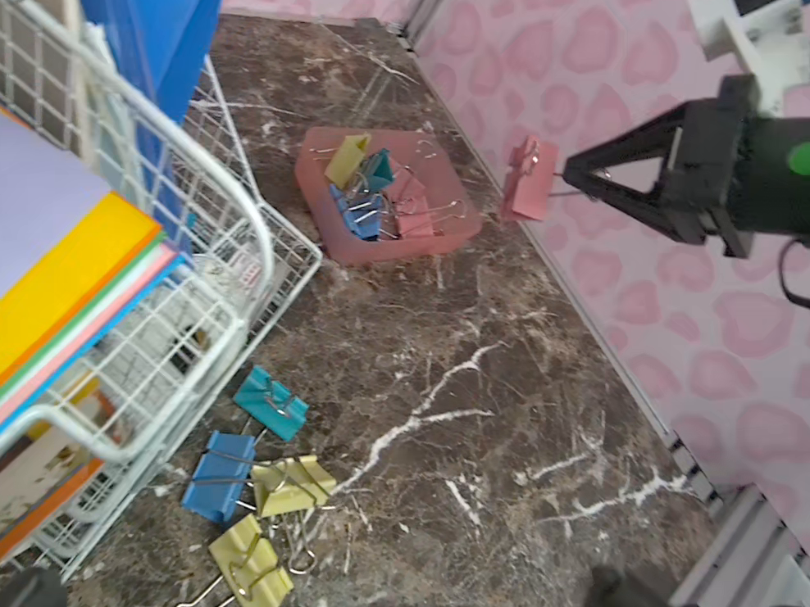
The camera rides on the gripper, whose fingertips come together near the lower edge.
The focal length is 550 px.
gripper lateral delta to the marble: 14.8 cm right
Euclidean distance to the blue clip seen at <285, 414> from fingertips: 27.1 cm
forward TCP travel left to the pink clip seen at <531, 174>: 28.5 cm
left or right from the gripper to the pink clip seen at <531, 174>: right
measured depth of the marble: 48.4 cm
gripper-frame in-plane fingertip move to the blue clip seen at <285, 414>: 2.6 cm left / 14.8 cm down
